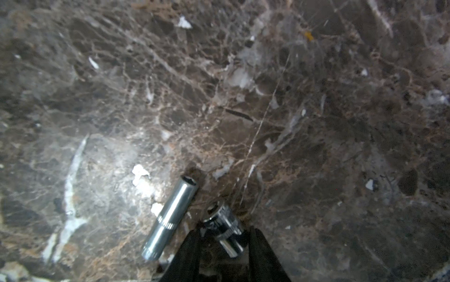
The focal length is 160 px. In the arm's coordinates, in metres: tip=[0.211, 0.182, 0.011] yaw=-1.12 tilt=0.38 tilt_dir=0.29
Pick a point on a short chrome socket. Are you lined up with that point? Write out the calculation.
Short chrome socket: at (224, 220)
Spot straight below the gripper: (223, 234)
Error right in the picture ~ 0.000 m
Error up in the picture ~ 0.011 m
Picture right, in the arm's axes = (cos(yaw), sin(yaw)) = (cos(-1.12), sin(-1.12)) = (0.436, -0.900)
Picture up, in the arm's axes = (-sin(yaw), cos(yaw)) = (0.900, 0.436)
Move = error right * picture right + error up * picture up = 0.000 * (0.436, -0.900) + 0.011 * (0.900, 0.436) = (0.010, 0.005) m
Goal = tip + move = (0.211, 0.182) + (0.010, 0.005) = (0.221, 0.187) m
Distance to move = sqrt(0.010**2 + 0.005**2) = 0.011 m
Lined up (within 0.02 m)? 0.011 < 0.02, so yes
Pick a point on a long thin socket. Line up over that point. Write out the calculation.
Long thin socket: at (170, 220)
Spot straight below the gripper: (223, 234)
Error right in the picture ~ -0.030 m
Error up in the picture ~ 0.012 m
Picture right, in the arm's axes = (cos(yaw), sin(yaw)) = (cos(-1.12), sin(-1.12)) = (0.436, -0.900)
Picture up, in the arm's axes = (-sin(yaw), cos(yaw)) = (0.900, 0.436)
Move = error right * picture right + error up * picture up = -0.030 * (0.436, -0.900) + 0.012 * (0.900, 0.436) = (-0.002, 0.032) m
Goal = tip + move = (0.211, 0.182) + (-0.002, 0.032) = (0.209, 0.214) m
Distance to move = sqrt((-0.002)**2 + 0.032**2) = 0.032 m
Lined up to begin with (within 0.02 m)? 0.032 >= 0.02, so no
